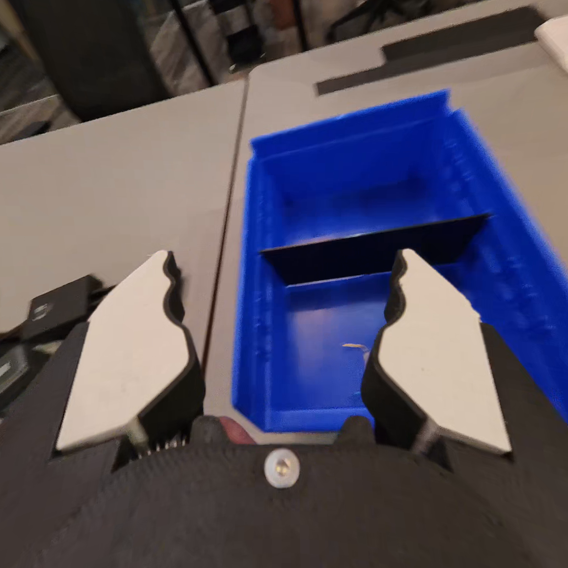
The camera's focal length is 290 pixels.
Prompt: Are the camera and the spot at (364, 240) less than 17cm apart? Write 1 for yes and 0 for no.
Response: 0

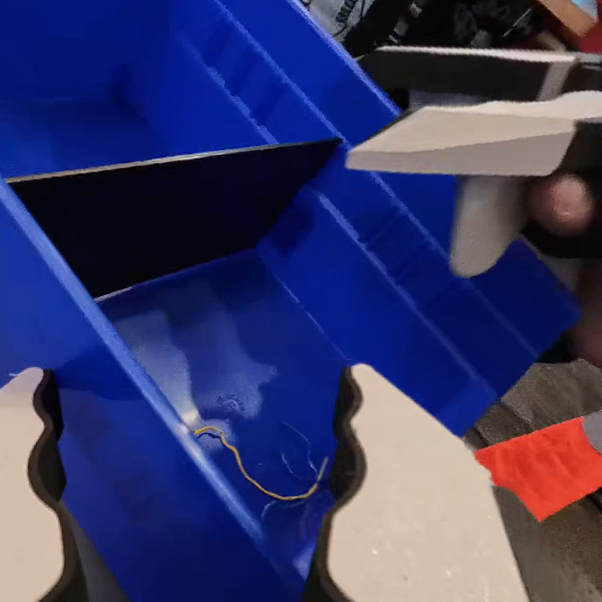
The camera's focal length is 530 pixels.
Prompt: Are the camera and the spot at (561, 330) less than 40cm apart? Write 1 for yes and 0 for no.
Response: 1

